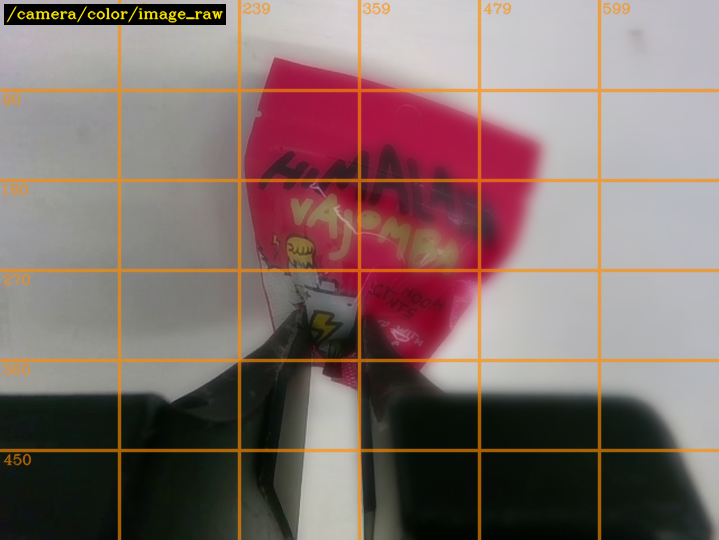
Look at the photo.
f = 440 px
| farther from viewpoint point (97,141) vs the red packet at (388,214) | Point (97,141) |
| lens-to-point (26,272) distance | 16.0 centimeters |
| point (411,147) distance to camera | 13.3 centimeters |
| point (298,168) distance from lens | 12.8 centimeters |
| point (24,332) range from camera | 16.5 centimeters |
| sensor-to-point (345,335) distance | 13.5 centimeters |
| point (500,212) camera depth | 13.7 centimeters |
